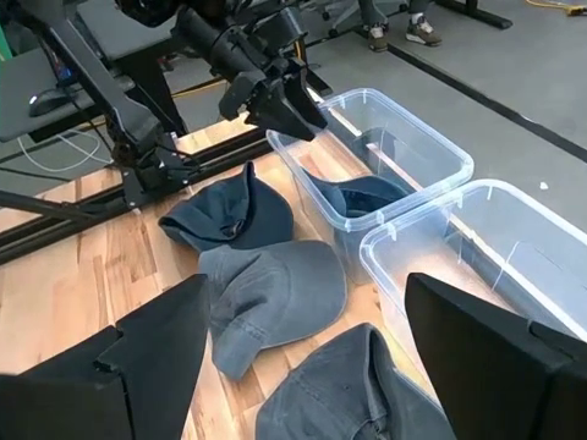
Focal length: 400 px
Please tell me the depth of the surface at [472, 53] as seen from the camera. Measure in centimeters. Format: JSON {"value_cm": 269.4}
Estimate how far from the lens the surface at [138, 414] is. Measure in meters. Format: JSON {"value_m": 0.062}
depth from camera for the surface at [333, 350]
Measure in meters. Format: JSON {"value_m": 0.468}
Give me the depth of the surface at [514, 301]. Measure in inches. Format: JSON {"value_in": 19.2}
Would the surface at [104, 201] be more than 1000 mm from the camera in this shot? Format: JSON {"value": false}
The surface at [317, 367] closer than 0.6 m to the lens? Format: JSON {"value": true}
